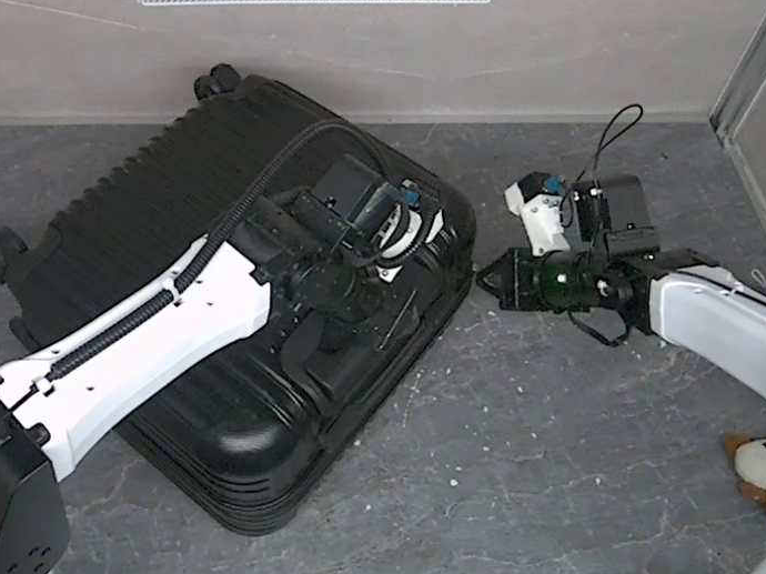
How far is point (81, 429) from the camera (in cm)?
46.8
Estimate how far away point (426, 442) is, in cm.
91.8
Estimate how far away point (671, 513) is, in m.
0.87
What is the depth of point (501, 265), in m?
0.90
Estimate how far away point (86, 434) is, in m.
0.47
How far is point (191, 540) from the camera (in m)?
0.85
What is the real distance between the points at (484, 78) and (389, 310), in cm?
60.5
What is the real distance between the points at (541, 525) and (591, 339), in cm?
21.0
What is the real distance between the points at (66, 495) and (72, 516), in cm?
2.4
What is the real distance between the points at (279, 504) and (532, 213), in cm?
39.8
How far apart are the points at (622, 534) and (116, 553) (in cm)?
53.1
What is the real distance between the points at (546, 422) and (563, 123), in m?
0.49
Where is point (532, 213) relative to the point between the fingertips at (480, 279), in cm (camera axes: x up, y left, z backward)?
7.8, -4.1, 6.7
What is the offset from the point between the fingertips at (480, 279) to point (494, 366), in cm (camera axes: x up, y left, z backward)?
-10.9, -2.5, -3.3
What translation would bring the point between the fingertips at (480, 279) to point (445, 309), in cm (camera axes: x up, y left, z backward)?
-2.0, 5.8, 10.1
